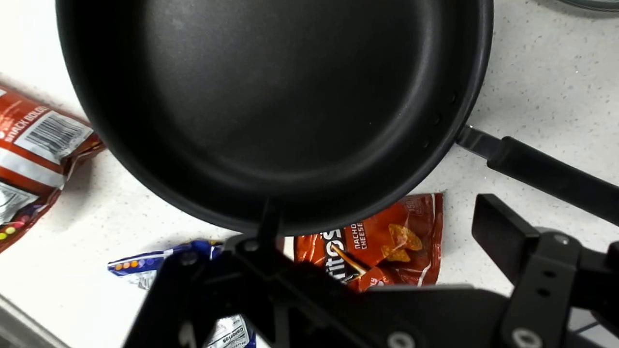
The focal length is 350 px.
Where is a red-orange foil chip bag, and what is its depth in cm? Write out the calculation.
Position in the image: (381, 252)
Edges: (294, 253), (441, 237)
Size in pixels = √((441 − 294)² + (253 − 237)²) = 148 px
True size ≈ 14.0 cm
Depth = focal length × true size / size in pixels = 350 × 14.0 / 148 = 33.1 cm
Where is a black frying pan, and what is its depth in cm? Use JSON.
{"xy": [284, 100], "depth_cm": 30.0}
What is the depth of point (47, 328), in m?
0.388
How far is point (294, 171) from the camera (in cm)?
32.2
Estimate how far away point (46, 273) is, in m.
0.361
